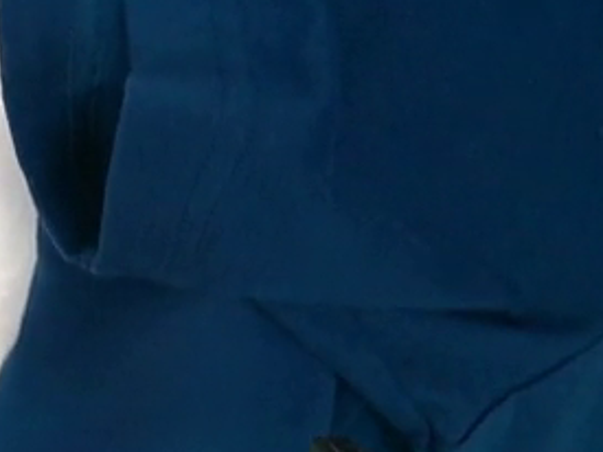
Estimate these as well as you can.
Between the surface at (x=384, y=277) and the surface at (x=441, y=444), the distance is 50 mm.
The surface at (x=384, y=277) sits 198 mm from the camera.
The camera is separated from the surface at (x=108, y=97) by 180 mm.
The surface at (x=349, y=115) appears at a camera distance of 195 mm.
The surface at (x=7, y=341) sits 203 mm from the camera.
